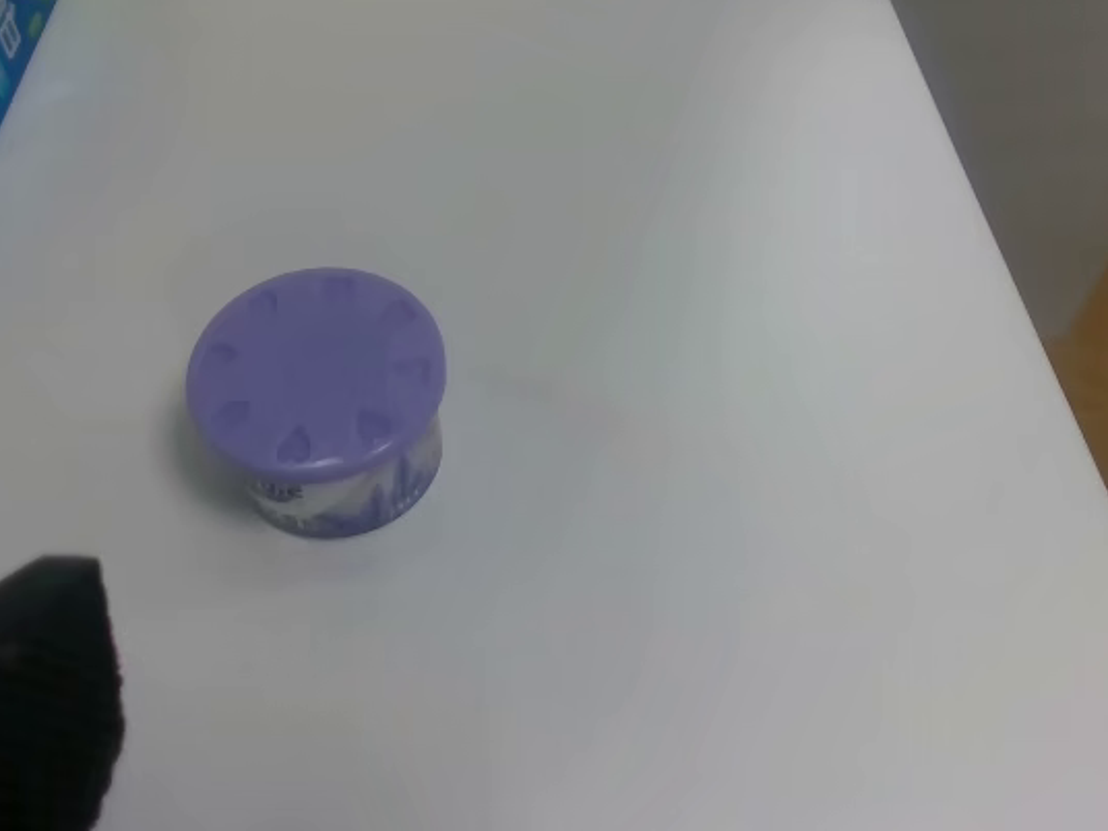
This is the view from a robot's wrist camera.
What distance is the purple lid from the camera at?
=> About 377 mm.
Test: the purple lid width greater than 120 mm?
=> No.
